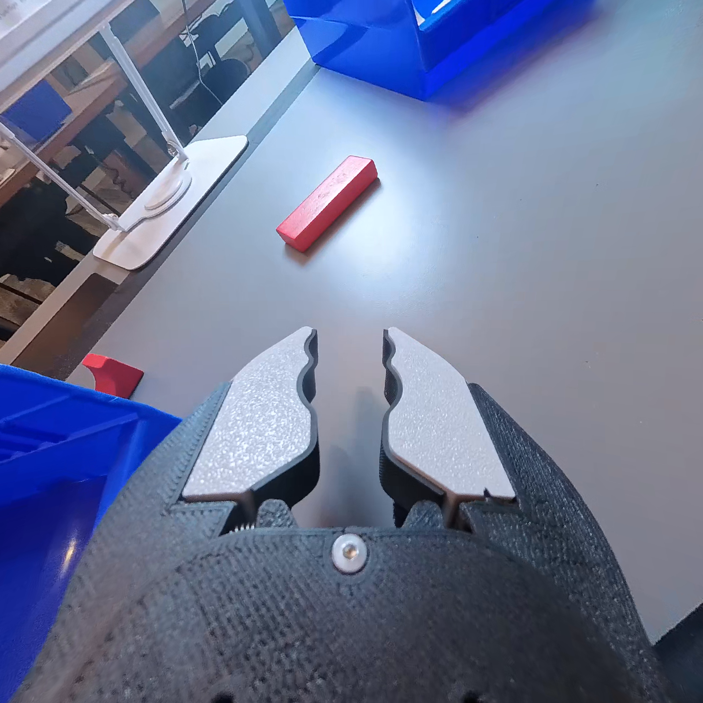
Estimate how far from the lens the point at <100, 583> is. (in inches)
That's 1.9 inches.

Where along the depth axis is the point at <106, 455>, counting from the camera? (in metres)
Depth: 0.178 metres.

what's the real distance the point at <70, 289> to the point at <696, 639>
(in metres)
approx 0.570 metres

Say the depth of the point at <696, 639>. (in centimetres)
I'd say 8.0 centimetres.

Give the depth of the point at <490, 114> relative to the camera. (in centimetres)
Looks like 22.6 centimetres.

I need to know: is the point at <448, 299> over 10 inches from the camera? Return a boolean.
false

